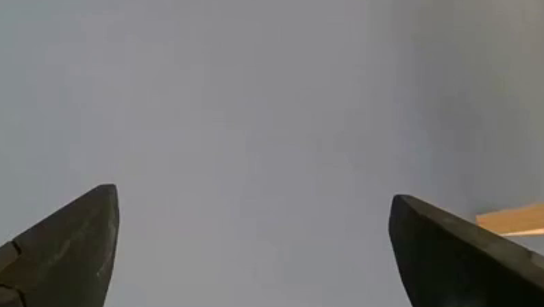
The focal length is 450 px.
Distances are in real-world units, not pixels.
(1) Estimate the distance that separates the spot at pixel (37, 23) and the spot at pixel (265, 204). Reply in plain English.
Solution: A string stretched from the spot at pixel (37, 23) to the spot at pixel (265, 204) would measure 0.217 m.
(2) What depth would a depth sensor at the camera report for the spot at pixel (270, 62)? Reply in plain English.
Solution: In this image, the depth of the spot at pixel (270, 62) is roughly 0.386 m.
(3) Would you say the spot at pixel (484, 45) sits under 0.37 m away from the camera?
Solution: no
